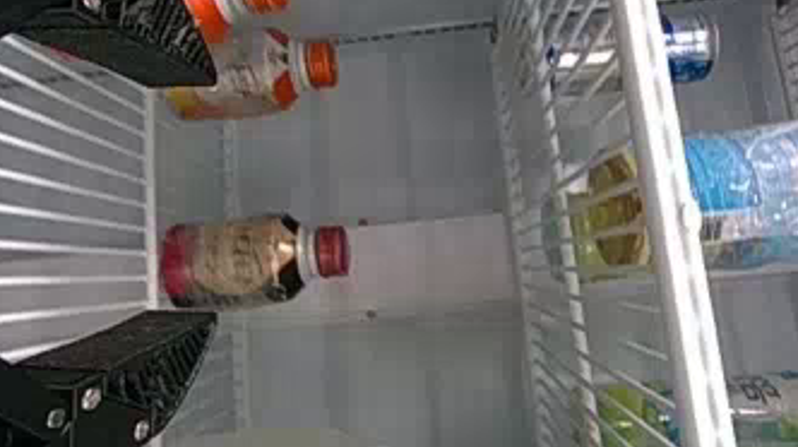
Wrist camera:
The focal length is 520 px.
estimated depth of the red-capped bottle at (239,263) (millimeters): 354
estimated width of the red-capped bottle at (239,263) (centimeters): 6
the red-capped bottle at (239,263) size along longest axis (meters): 0.13
